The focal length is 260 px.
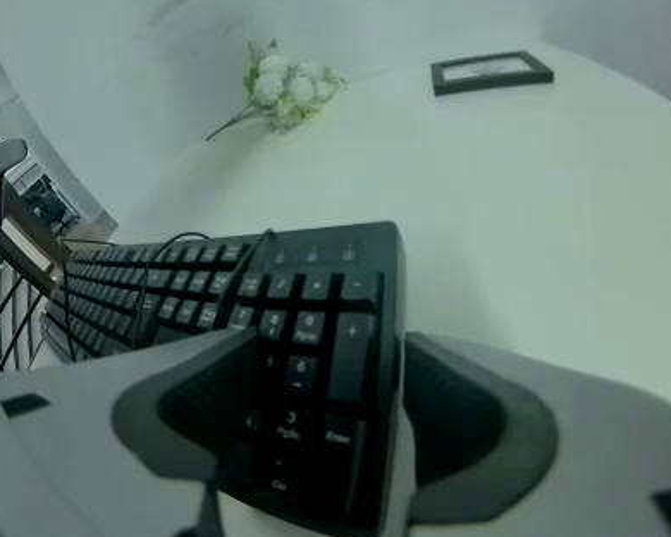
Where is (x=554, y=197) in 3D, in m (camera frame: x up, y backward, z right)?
(0.041, -0.144, 0.152)

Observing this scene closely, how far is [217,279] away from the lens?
132mm

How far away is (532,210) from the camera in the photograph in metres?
0.15

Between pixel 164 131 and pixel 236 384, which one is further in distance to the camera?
pixel 164 131

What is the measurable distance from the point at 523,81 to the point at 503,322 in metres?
0.30

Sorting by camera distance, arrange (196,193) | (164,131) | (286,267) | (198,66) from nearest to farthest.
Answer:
(286,267)
(196,193)
(198,66)
(164,131)

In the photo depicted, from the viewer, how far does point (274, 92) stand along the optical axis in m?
0.30

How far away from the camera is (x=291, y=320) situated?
0.384ft

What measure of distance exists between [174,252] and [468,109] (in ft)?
1.02

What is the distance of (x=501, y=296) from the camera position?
0.423ft

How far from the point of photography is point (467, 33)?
1.016 feet

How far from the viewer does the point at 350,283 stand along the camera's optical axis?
0.372ft

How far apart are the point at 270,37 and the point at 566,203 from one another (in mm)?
508

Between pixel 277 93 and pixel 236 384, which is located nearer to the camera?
pixel 236 384

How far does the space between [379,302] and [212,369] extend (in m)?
0.07

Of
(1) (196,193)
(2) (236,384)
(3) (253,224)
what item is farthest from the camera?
(1) (196,193)

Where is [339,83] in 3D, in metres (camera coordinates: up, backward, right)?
(0.329, -0.388, 0.010)

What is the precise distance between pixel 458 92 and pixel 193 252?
0.34m

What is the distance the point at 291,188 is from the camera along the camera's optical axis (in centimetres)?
25.6

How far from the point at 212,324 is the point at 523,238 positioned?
0.596ft

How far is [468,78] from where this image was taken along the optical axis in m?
0.25

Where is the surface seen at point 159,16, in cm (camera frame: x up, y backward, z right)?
(47.2, -29.0, -35.6)

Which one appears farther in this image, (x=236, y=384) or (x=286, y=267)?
(x=286, y=267)
